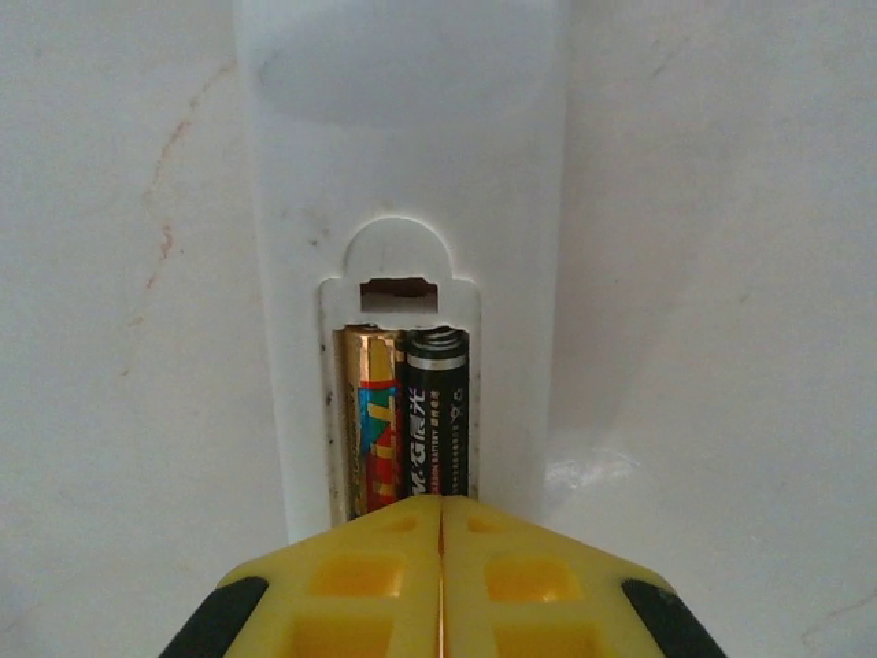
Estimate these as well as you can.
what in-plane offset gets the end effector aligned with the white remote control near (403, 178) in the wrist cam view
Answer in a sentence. Correction is 0.2 inches to the left and 2.2 inches up.
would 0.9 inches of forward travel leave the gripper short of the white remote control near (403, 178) nope
